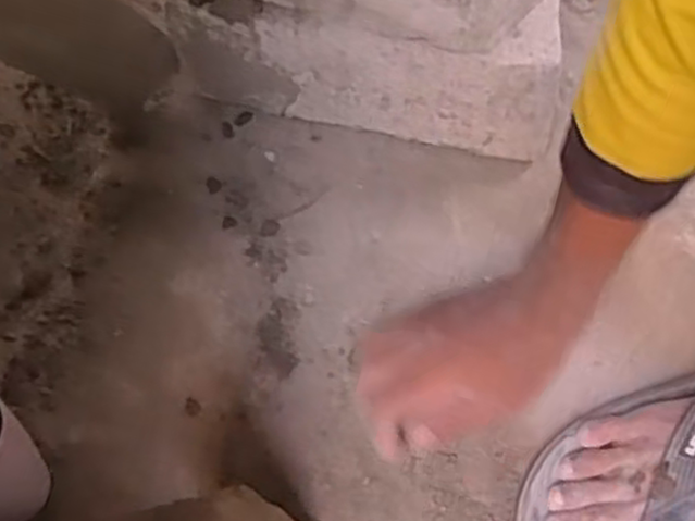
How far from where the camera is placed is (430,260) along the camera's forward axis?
0.57m

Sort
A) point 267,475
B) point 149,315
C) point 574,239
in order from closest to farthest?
point 574,239, point 267,475, point 149,315

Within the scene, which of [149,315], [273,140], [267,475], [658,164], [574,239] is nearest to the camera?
[658,164]

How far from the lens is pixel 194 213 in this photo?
0.60m

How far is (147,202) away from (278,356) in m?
0.16

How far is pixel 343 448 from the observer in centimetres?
50.8

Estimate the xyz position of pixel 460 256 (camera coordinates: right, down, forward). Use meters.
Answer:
(0.081, -0.003, 0.570)

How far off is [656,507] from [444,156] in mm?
291

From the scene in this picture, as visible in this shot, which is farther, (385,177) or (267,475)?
(385,177)

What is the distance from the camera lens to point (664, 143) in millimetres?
355

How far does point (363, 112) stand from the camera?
23.53 inches

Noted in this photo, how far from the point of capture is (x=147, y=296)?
572 mm

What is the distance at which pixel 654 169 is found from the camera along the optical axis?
0.37 meters

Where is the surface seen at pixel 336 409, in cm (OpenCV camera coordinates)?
(-0.7, 9.8, 52.0)

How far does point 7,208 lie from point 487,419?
0.39 meters

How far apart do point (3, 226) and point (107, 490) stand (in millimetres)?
220

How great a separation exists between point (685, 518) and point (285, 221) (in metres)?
0.33

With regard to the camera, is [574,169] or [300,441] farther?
[300,441]

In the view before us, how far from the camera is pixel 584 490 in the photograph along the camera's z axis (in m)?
0.46

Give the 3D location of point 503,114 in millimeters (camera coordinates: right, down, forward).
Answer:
(108, -100, 556)

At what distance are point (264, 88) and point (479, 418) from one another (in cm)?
29.8

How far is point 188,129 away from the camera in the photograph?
63.6 cm

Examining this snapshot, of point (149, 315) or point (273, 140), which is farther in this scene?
point (273, 140)
